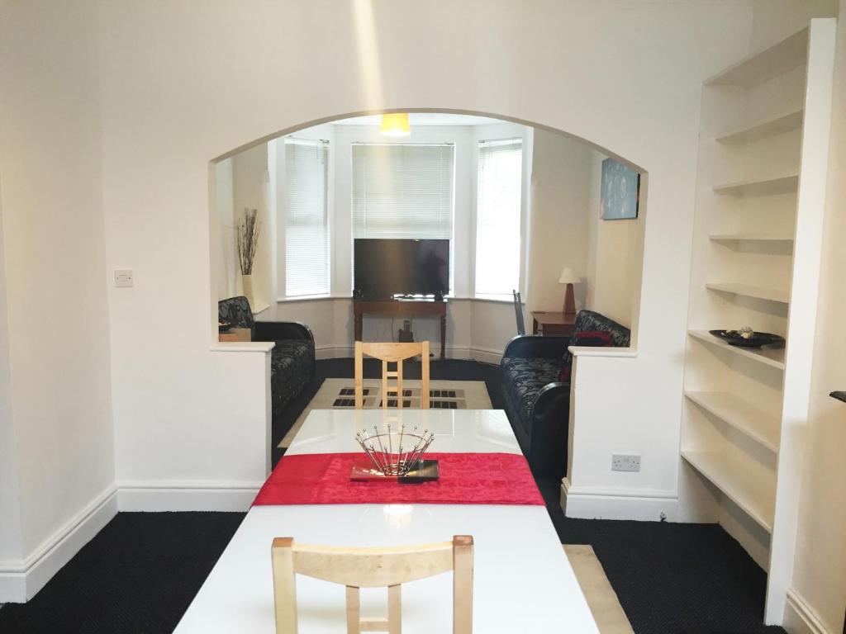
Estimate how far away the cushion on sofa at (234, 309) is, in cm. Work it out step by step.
Edge pixels: (218, 314), (253, 314)
True size ≈ 30.0 cm
Apparent size = 253 - 218 = 35 px
Focal length ≈ 700 px
Distance = focal length · true size / apparent size = 700 · 30.0 / 35 = 600.0 cm
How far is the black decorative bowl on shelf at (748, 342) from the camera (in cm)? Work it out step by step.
Edge pixels: (712, 335), (785, 340)
True size ≈ 31.3 cm
Apparent size = √((785 - 712)² + (340 - 335)²) = 73 px
Distance = focal length · true size / apparent size = 700 · 31.3 / 73 = 300.1 cm
